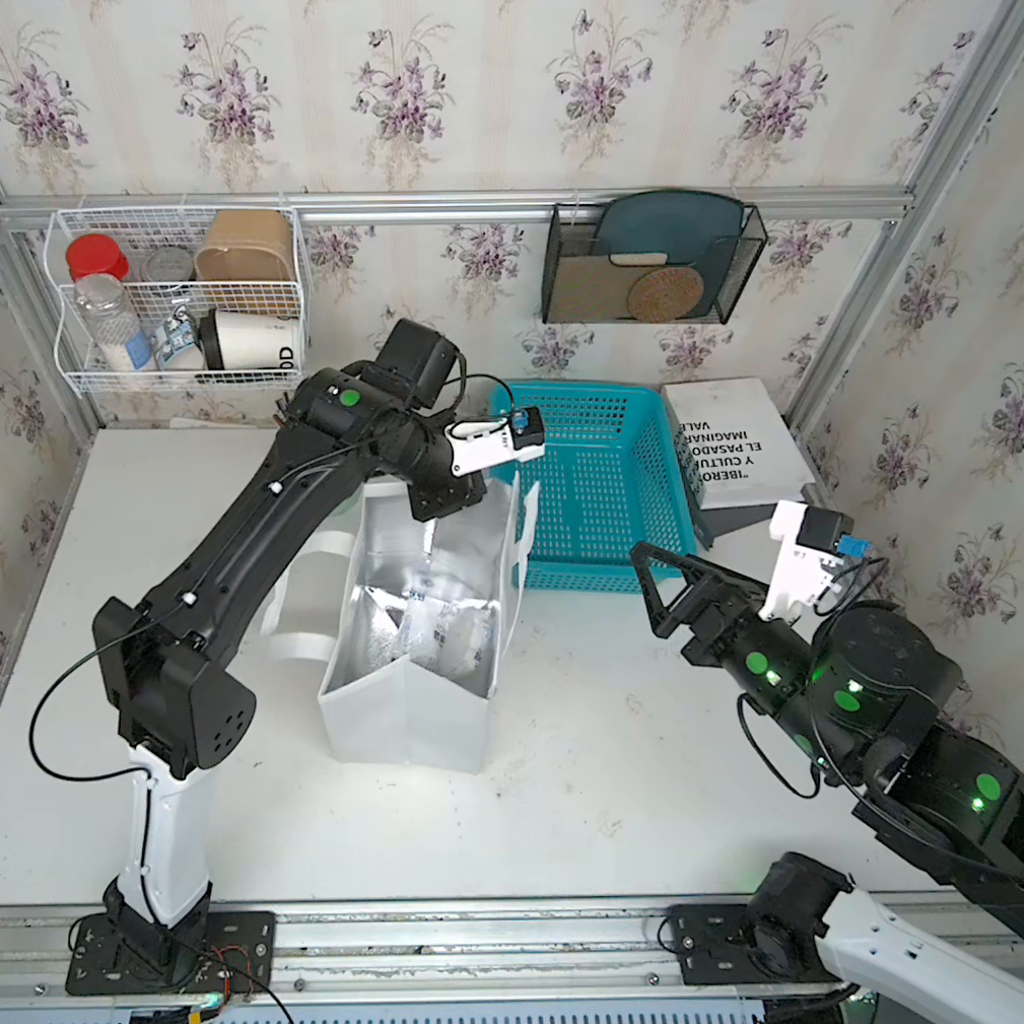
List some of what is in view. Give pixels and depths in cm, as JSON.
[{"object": "round cork coaster", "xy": [656, 294], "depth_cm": 99.3}, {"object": "clear plastic bottle", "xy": [110, 326], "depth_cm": 93.3}, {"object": "red lid jar", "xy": [89, 254], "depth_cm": 94.0}, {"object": "teal plate in organizer", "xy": [677, 229], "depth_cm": 94.5}]
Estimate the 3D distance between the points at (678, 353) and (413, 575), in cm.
57.5
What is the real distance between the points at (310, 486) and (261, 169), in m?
0.603
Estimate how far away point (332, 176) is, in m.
0.967
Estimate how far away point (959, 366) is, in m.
0.946
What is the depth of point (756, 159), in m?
0.955
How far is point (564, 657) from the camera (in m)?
0.967
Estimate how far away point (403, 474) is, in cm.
67.4
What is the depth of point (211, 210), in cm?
94.3
